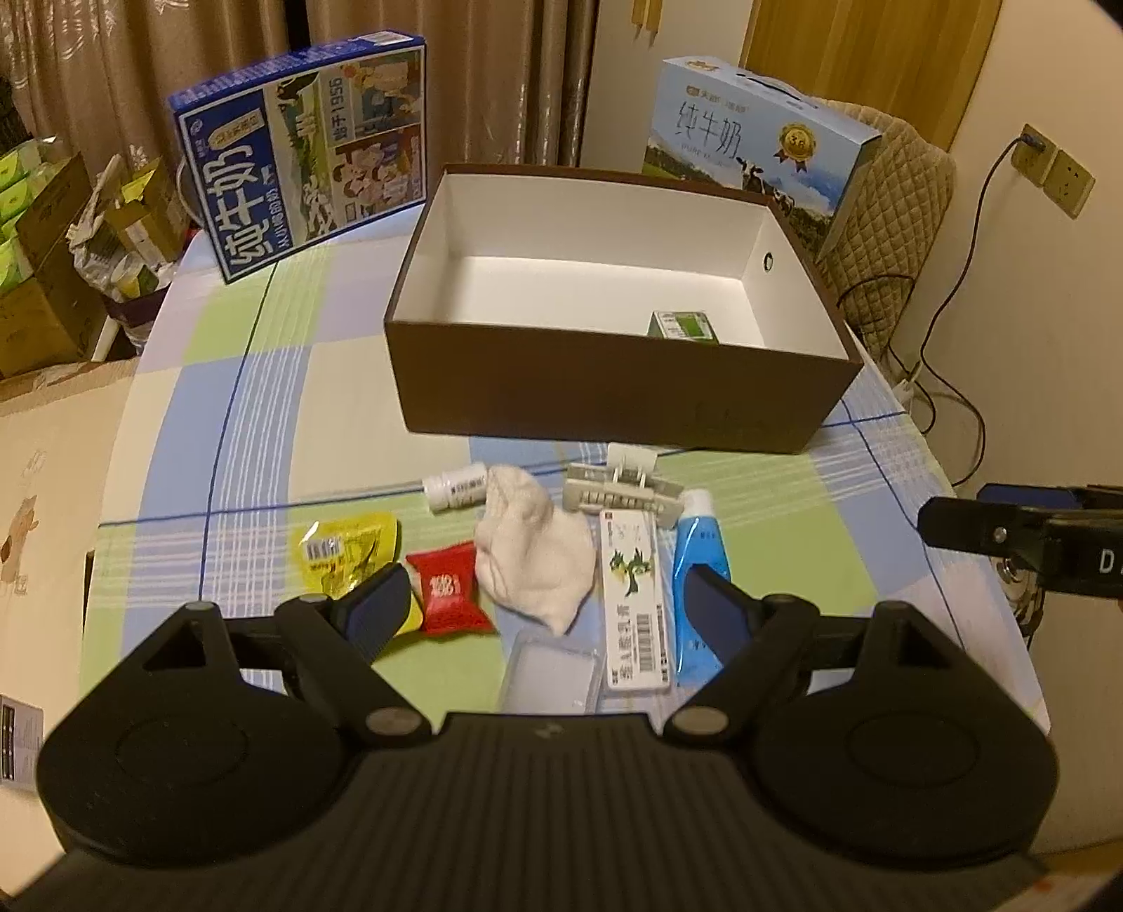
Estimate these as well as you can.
I need the 3D location of the small white bottle in the camera's coordinate frame (x right, y down, z forward). What is it in meters? (-0.064, 0.031, 0.367)
Give the 3D coordinates of the yellow snack pouch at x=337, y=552 relative to the camera origin, in meters, with the axis convention x right, y down, z forward. (-0.148, 0.075, 0.340)
What is the position of the red candy packet expressed in the camera frame? Axes: x right, y down, z forward. Answer in meters. (-0.065, 0.081, 0.327)
